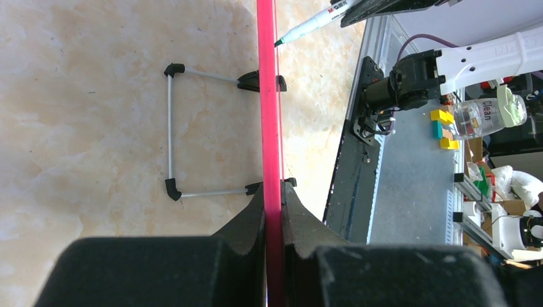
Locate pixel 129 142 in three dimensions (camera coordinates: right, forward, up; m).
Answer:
(-0.153, 0.287, 0.011)

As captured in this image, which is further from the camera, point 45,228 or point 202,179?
point 202,179

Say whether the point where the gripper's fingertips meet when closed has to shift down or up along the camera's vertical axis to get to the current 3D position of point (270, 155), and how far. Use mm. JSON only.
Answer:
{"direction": "up", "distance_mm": 19}

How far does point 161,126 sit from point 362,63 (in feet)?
1.516

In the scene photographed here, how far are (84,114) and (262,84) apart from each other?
240mm

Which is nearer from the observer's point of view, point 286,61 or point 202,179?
point 202,179

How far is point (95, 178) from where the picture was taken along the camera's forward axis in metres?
0.263

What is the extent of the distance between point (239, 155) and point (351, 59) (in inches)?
14.13

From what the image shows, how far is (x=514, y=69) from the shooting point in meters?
0.407

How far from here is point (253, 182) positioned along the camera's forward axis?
0.379m

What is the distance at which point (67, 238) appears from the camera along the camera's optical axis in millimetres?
244

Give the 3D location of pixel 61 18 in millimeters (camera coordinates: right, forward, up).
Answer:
(-207, 265, 130)

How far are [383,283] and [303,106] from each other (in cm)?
44.6

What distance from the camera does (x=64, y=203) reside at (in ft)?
0.807

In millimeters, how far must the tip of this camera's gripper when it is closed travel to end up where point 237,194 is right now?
220

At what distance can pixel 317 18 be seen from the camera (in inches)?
7.81

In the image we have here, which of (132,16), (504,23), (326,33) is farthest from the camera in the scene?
(504,23)

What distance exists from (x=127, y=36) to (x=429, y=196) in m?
0.735

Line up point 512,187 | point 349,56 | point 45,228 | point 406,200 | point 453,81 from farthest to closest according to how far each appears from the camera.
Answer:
point 512,187 > point 406,200 > point 349,56 > point 453,81 > point 45,228

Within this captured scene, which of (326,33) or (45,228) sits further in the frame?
(326,33)

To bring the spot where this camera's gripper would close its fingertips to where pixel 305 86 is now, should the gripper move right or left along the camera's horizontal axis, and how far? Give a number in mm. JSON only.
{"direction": "right", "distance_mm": 51}

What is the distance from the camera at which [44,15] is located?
0.840ft

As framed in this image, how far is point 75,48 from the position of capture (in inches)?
10.53

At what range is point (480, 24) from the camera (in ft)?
2.286

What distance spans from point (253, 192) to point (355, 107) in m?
0.296

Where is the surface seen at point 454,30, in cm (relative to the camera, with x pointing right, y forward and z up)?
(47.5, 72.9, 32.8)

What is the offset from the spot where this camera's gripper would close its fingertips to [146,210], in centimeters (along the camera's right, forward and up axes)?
(-13.5, 13.9, -4.0)
